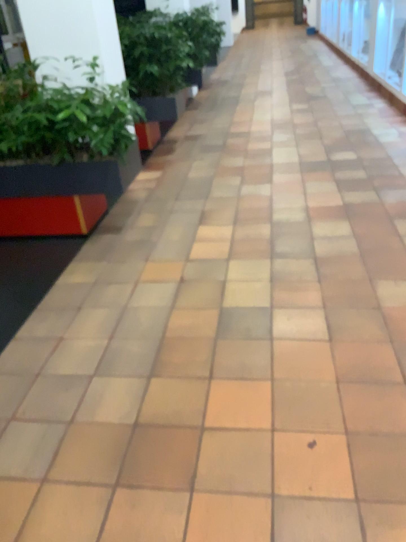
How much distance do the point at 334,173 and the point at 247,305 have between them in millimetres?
2000

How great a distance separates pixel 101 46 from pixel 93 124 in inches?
43.7

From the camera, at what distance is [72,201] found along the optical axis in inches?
118

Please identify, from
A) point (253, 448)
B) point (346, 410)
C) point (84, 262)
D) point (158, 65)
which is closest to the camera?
point (253, 448)

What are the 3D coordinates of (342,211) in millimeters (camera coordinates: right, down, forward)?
(966, -367, 3145)

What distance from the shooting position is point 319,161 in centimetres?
413

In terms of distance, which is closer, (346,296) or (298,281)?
(346,296)

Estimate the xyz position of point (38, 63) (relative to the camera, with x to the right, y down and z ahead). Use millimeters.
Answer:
(-1235, -1517, 3445)

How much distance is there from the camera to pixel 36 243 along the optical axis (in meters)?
3.17

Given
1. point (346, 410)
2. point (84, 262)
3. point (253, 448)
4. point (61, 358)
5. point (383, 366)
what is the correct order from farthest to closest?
point (84, 262) → point (61, 358) → point (383, 366) → point (346, 410) → point (253, 448)

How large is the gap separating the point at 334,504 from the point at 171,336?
102 cm

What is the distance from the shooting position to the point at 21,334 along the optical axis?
7.47 feet

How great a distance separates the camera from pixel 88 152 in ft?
9.04

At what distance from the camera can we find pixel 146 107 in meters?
4.58

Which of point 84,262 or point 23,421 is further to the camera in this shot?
point 84,262

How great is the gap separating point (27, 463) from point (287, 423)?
0.93m

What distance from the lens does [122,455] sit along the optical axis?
1594mm

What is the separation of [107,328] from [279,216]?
60.0 inches

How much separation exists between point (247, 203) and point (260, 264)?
37.3 inches

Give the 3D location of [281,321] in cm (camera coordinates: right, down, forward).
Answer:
(37, 27, 216)

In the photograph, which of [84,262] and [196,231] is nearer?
[84,262]

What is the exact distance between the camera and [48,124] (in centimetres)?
268

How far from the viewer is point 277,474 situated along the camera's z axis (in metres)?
1.47
